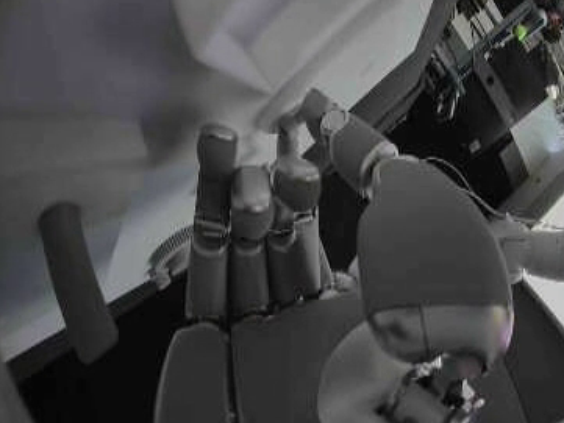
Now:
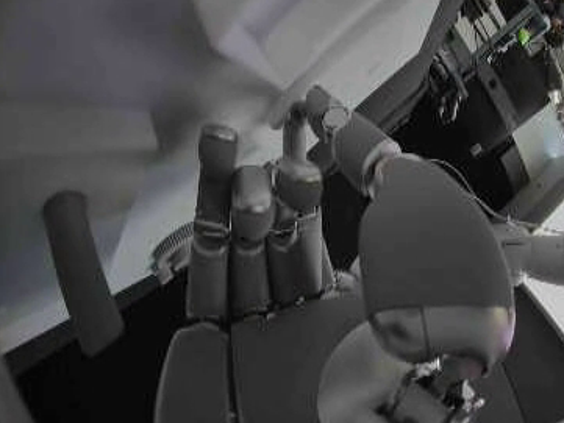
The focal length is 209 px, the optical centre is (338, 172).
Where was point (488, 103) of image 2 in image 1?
[486, 100]
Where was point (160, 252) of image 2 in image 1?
[156, 257]
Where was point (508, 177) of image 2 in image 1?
[507, 173]
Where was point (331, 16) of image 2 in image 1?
[318, 19]
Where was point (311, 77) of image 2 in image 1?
[302, 81]
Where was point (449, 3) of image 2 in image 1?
[443, 0]
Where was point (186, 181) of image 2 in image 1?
[181, 187]
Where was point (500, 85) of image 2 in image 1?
[498, 81]
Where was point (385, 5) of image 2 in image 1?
[376, 5]
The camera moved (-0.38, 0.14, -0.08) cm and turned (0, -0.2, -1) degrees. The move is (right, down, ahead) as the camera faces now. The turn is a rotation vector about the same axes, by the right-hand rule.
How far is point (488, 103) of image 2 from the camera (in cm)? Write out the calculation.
In image 1: (486, 100)
Lens distortion: too large to triangulate
Depth ≈ 89.5 cm
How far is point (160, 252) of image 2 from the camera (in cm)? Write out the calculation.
In image 1: (156, 257)
Lens distortion: too large to triangulate
Depth ≈ 14.5 cm
